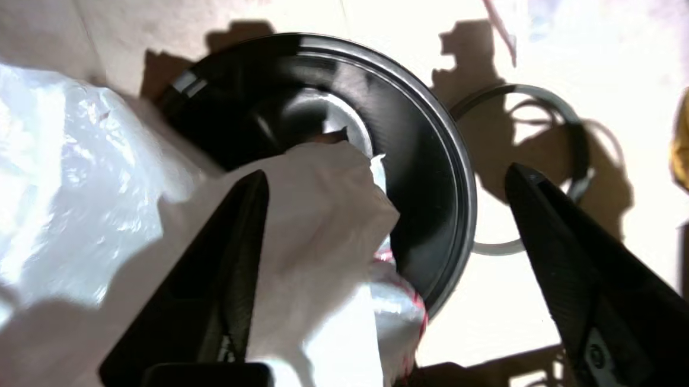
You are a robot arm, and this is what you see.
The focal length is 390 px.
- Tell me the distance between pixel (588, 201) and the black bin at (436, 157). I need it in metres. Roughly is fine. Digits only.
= 0.43
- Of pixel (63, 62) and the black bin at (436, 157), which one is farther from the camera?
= pixel (63, 62)
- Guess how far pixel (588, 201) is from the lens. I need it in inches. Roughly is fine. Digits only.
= 24
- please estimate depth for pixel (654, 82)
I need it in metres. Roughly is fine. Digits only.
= 0.56
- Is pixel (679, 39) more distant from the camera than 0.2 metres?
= Yep.
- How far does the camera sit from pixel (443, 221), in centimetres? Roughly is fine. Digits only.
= 32
